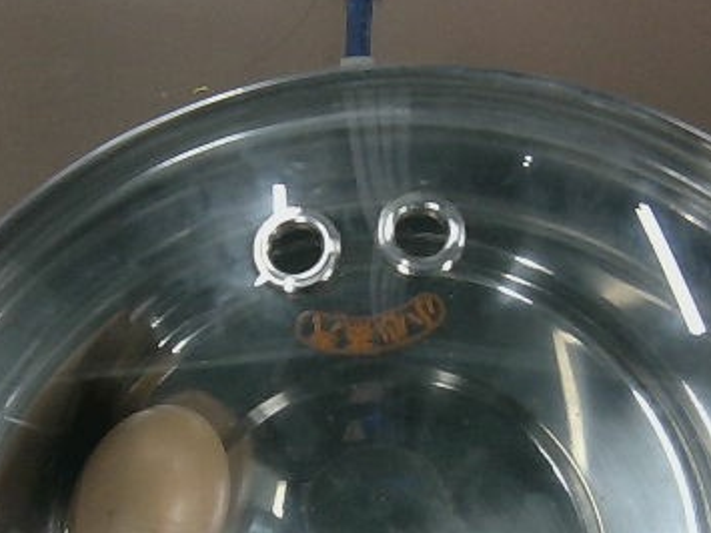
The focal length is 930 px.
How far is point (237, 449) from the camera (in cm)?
27.9
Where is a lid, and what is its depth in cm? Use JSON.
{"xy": [503, 321], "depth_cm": 26.3}
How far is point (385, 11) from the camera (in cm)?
30.7
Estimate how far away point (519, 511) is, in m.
0.289
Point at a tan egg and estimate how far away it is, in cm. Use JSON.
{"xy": [151, 495], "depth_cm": 24.1}
